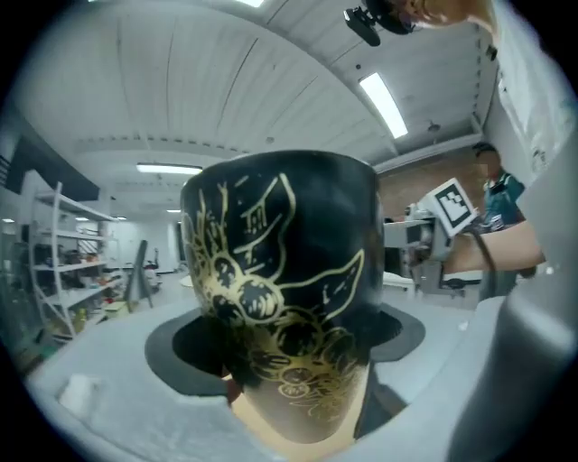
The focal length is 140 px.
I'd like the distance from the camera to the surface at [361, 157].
8.3ft
